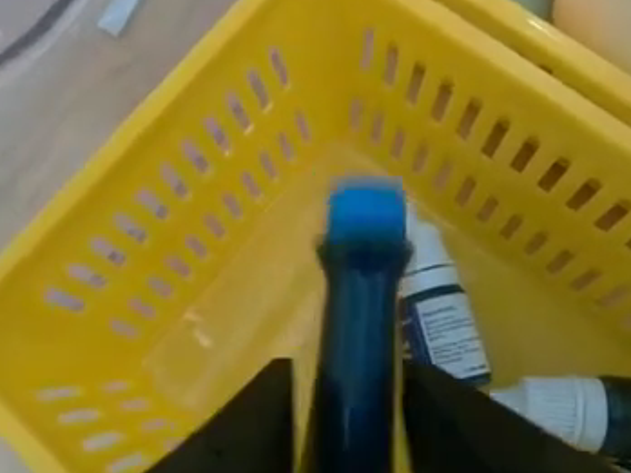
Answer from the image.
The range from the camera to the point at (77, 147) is 178 mm.
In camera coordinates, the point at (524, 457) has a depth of 68 mm.
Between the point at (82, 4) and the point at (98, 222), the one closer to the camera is the point at (98, 222).
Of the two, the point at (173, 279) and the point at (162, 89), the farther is the point at (173, 279).
